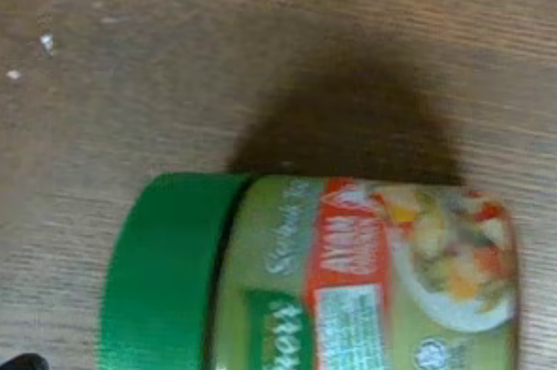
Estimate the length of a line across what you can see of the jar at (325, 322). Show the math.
Physical size: about 8.6 cm
Edges: (102, 306), (515, 336)
Size in pixels = sqrt((515 - 102)^2 + (336 - 306)^2) = 414 px
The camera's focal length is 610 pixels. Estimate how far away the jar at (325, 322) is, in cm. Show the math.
Depth = focal length * physical size / size in pixels = 610 * 8.6 / 414 = 12.7 cm
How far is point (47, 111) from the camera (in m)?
0.177
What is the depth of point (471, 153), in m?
0.170
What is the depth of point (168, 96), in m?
0.172
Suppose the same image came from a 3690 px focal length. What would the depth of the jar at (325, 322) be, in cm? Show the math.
Depth = focal length * physical size / size in pixels = 3690 * 8.6 / 414 = 76.7 cm
